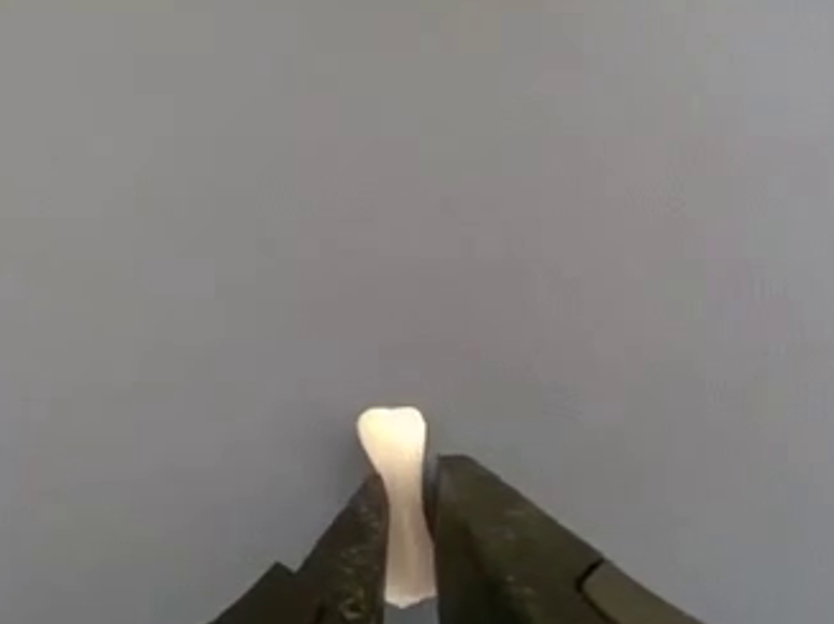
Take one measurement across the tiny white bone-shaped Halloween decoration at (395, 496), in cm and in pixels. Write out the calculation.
Actual size: about 2.5 cm
Endpoints: (390, 406), (403, 608)
Apparent size = sqrt((403 - 390)^2 + (608 - 406)^2) = 202 px
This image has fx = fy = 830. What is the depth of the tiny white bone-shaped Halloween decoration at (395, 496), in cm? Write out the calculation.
Distance from the camera = focal length * actual size / apparent size = 830 * 2.5 / 202 = 10.3 cm
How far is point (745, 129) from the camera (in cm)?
11.6
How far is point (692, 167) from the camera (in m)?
0.12
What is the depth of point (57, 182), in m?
0.11
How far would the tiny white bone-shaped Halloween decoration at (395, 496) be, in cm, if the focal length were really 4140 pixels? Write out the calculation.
Distance from the camera = focal length * actual size / apparent size = 4140 * 2.5 / 202 = 51.2 cm
